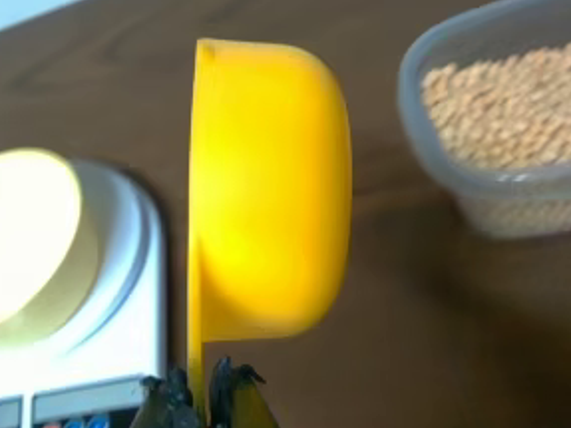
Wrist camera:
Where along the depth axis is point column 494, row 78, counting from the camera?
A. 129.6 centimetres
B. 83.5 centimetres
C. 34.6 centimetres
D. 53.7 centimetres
C. 34.6 centimetres
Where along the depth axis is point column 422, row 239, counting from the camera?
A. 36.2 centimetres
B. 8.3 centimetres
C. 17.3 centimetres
A. 36.2 centimetres
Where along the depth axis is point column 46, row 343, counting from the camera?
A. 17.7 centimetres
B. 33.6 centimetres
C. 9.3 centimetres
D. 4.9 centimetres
B. 33.6 centimetres
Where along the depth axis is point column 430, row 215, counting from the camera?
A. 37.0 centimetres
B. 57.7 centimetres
A. 37.0 centimetres
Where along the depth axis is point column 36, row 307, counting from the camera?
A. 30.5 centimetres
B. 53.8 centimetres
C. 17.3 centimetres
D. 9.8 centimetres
A. 30.5 centimetres
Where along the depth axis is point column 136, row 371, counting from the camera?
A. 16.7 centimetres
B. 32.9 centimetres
B. 32.9 centimetres
